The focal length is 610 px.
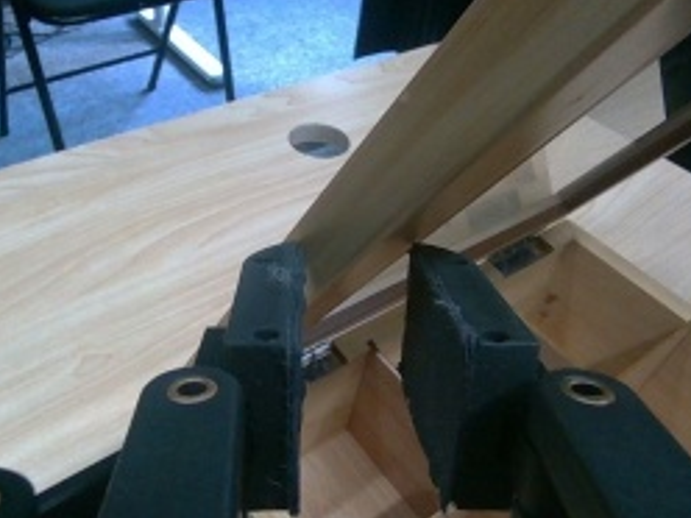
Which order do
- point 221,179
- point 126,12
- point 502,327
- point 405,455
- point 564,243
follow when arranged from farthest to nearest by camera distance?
point 126,12 → point 221,179 → point 564,243 → point 405,455 → point 502,327

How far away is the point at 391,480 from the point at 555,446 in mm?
227

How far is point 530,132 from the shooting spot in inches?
3.36

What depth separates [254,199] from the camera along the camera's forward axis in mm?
428

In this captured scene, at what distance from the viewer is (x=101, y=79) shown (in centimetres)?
167.3

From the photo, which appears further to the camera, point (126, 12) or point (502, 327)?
point (126, 12)

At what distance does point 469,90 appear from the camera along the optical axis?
81 millimetres

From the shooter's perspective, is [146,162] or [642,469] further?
[146,162]

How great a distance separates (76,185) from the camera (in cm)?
41.2

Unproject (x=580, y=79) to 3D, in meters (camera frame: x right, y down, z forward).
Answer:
(0.028, -0.021, 0.075)

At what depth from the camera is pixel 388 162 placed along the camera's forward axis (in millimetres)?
94

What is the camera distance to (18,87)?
1363mm

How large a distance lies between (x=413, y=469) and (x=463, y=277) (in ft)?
0.615

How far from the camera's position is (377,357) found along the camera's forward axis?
24.8cm

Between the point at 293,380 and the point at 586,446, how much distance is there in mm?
34

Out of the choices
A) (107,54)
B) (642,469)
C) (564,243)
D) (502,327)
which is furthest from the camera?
(107,54)

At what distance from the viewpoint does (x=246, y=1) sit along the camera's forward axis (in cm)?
217.8

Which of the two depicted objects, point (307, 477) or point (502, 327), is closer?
point (502, 327)

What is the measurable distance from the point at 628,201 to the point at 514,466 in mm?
461

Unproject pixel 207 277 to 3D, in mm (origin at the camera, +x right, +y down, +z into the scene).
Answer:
(-85, 11, 366)

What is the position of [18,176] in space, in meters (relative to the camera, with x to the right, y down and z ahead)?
(-0.231, -0.058, 0.410)

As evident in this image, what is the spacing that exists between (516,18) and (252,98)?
0.478m

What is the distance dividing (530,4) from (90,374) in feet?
0.959
